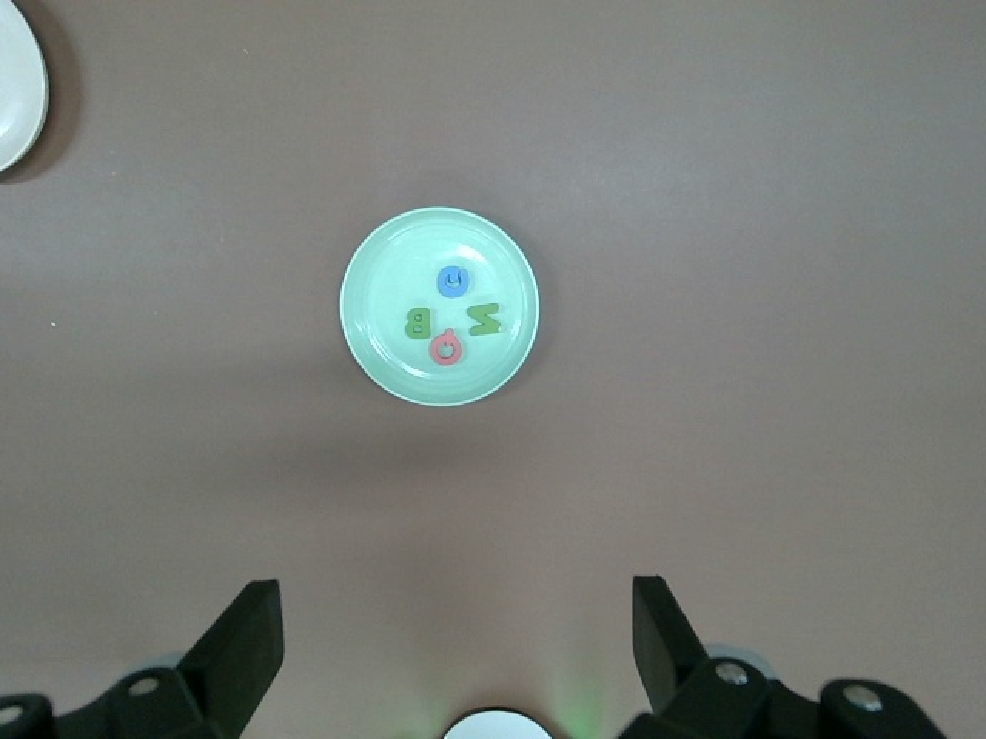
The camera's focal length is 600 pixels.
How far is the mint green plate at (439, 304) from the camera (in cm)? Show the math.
True size ≈ 19.8 cm
Edge pixels: (439, 208), (439, 405)
Size in the image = 405 - 208 = 197 px
Distance from the camera = focal length · true size / size in the image = 600 · 19.8 / 197 = 60.3 cm
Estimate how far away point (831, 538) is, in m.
0.654
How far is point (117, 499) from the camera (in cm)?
67.1
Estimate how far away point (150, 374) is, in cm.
64.3
